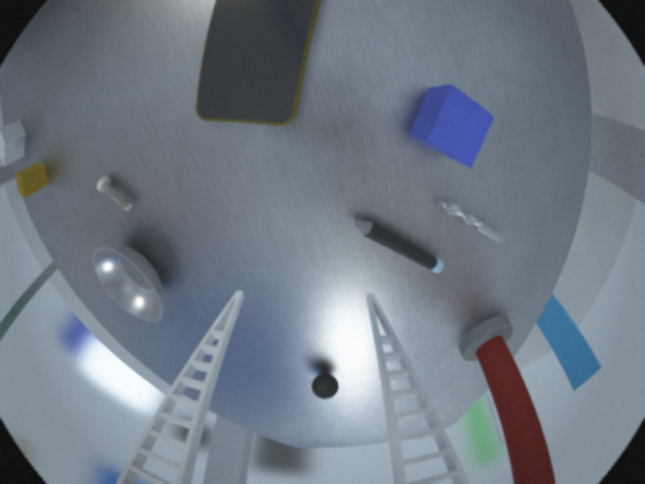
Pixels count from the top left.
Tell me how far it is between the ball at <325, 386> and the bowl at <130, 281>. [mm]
286 millimeters
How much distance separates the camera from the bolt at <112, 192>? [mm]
141 millimeters
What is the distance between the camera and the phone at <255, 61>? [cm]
10.2 centimeters
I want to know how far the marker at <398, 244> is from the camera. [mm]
164 millimeters
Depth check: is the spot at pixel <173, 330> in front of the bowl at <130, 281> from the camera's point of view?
no
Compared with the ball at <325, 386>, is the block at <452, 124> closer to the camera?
yes
